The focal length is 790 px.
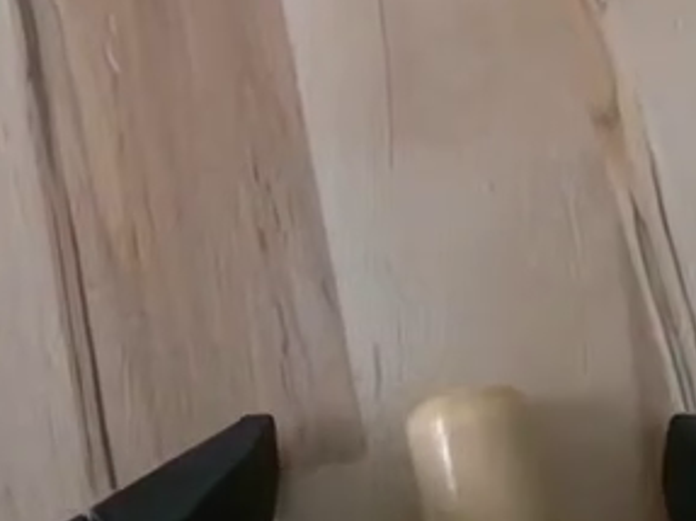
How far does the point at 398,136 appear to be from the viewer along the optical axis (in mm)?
117

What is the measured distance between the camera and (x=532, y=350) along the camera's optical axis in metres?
0.10

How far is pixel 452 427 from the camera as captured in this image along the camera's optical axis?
0.09 metres

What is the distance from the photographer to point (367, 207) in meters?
0.11

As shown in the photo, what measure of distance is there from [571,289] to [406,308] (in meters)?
0.02

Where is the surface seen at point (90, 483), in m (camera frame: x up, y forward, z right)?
(-0.030, 0.104, -0.034)

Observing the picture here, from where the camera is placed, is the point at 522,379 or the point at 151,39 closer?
the point at 522,379

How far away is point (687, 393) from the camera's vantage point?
10.3 centimetres

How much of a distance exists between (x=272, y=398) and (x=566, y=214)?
0.05m

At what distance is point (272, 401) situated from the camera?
106mm

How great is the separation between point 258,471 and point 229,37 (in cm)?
6.6

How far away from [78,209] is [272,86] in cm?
3.4

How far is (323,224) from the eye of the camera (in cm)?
11.4

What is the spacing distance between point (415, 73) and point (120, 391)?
0.206 feet

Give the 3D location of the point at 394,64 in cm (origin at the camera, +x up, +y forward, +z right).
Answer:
(2.9, 12.1, 0.7)

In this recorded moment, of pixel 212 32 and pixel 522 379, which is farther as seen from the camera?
pixel 212 32

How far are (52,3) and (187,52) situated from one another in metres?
0.02

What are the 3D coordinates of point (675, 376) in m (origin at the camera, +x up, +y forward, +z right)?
(-0.016, 0.103, 0.045)

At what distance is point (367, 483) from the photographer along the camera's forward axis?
101mm

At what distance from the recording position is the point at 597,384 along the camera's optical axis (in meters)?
0.10
